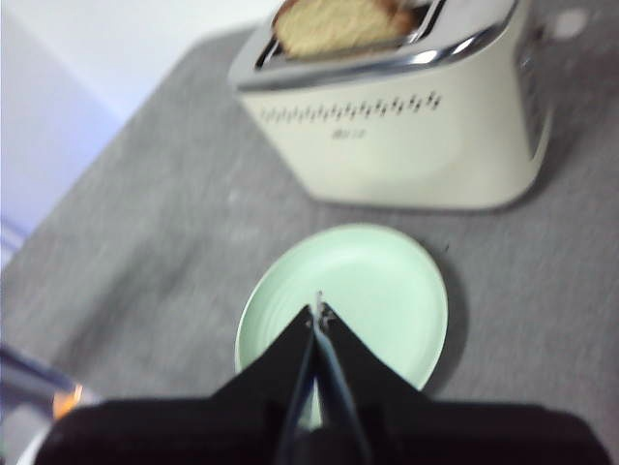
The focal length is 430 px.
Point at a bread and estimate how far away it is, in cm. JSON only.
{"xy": [310, 28], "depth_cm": 33.3}
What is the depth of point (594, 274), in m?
0.330
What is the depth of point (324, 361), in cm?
10.5
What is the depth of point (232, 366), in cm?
43.1
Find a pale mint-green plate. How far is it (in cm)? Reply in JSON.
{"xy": [372, 273], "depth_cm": 41.8}
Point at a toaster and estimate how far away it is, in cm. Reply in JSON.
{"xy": [432, 118], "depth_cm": 31.8}
